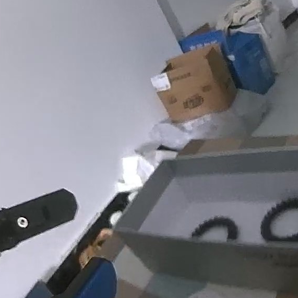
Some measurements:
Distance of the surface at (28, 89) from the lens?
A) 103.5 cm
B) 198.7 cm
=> A
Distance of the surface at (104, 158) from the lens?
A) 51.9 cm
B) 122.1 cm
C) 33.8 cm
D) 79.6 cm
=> B
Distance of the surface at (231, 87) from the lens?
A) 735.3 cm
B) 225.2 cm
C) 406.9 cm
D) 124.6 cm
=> D
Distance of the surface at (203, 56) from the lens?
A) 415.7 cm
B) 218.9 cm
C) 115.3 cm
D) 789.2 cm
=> C
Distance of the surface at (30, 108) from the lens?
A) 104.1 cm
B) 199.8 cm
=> A
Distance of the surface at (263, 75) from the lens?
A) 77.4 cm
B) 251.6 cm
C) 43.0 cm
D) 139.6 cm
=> D
